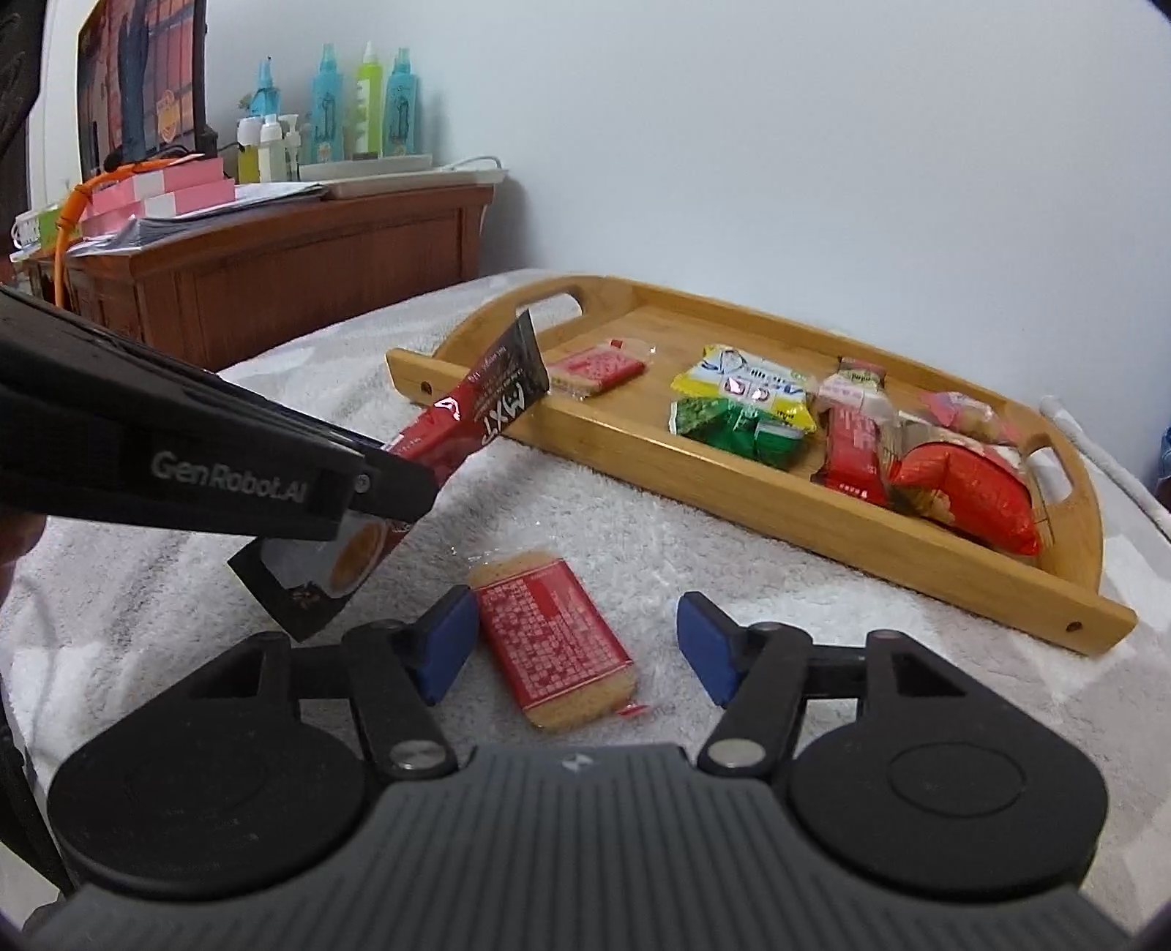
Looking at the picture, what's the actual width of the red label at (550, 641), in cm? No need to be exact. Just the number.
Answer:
3
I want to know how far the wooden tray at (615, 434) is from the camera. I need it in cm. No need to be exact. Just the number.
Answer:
22
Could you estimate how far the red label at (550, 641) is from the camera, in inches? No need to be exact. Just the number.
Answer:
5
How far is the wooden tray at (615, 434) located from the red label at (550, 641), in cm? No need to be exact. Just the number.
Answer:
11
